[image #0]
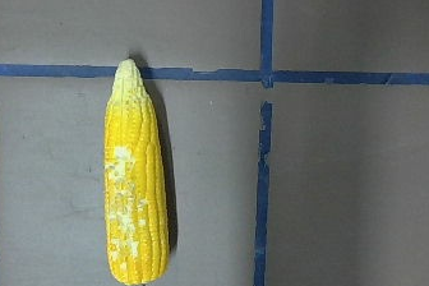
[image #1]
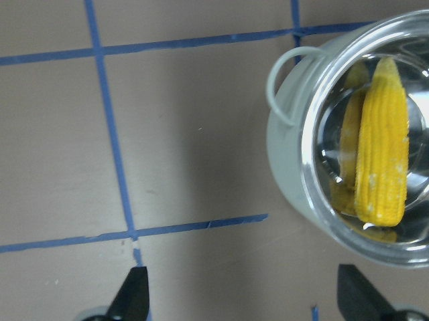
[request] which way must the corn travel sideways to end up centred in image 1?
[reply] left
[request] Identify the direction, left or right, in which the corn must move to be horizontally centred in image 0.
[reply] right
